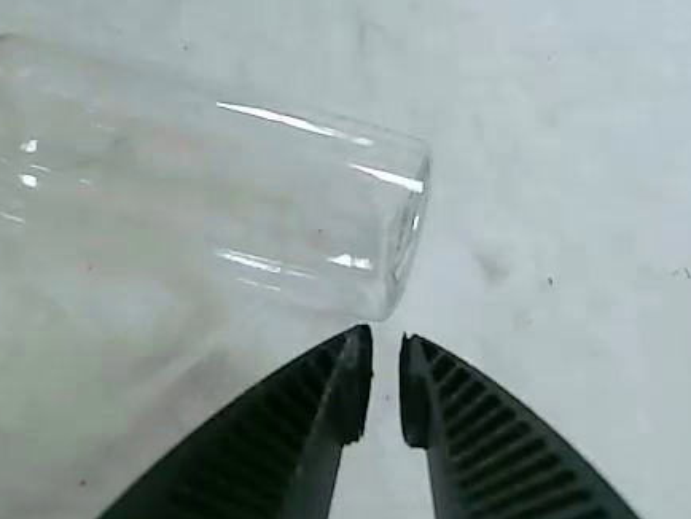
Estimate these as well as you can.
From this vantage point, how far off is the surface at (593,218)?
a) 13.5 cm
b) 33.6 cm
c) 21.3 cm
c) 21.3 cm
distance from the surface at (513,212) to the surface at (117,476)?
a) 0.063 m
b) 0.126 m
b) 0.126 m
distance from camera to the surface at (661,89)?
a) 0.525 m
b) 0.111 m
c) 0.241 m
c) 0.241 m
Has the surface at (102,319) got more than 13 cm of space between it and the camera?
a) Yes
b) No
a) Yes
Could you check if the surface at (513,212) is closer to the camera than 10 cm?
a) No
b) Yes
a) No
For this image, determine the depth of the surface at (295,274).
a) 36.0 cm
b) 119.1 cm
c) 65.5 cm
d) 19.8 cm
d) 19.8 cm
